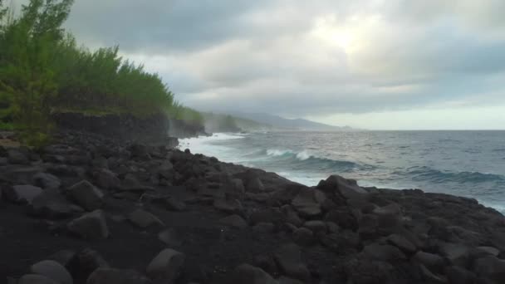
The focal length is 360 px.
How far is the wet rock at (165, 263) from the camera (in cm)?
300.8
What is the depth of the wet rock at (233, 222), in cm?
480.9
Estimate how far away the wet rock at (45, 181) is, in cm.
490.2
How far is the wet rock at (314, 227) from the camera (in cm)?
478.3
